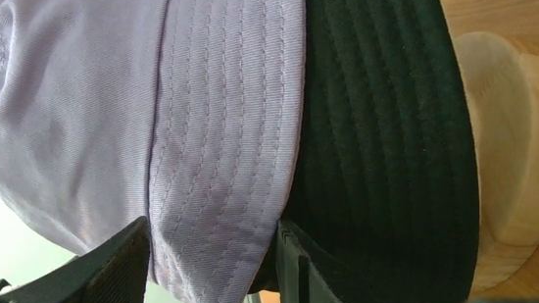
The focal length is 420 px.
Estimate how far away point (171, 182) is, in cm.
14.2
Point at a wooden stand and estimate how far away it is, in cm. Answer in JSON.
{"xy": [519, 99], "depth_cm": 18.6}
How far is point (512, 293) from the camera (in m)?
0.203
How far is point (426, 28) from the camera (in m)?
0.118
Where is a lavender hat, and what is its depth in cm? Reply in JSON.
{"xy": [132, 60], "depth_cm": 14.8}
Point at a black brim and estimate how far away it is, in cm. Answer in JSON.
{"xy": [383, 194], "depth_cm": 12.4}
